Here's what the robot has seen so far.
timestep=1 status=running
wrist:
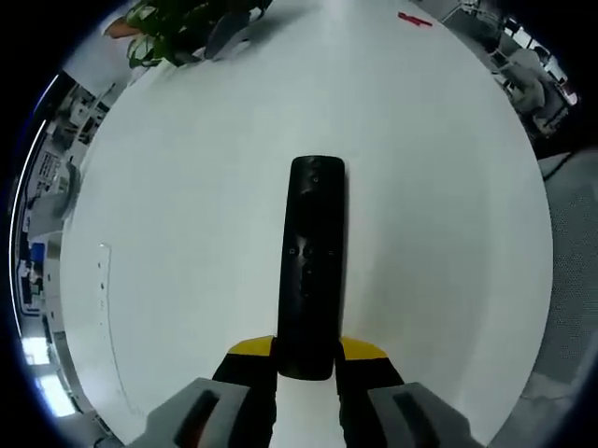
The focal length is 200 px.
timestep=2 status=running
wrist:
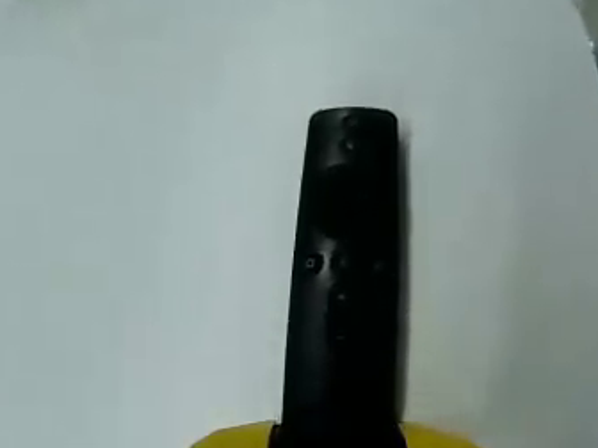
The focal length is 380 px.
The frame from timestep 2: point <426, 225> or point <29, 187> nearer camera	Point <426, 225>.
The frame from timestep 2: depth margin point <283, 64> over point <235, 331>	4.5 centimetres.
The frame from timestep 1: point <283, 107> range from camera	15.7 centimetres.
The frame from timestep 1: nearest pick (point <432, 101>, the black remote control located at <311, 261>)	The black remote control located at <311, 261>.
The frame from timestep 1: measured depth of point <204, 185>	15.3 centimetres.
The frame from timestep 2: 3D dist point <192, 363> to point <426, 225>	10.7 centimetres.
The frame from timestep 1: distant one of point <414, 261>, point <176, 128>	Point <176, 128>.
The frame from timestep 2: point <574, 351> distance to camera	10.8 centimetres.
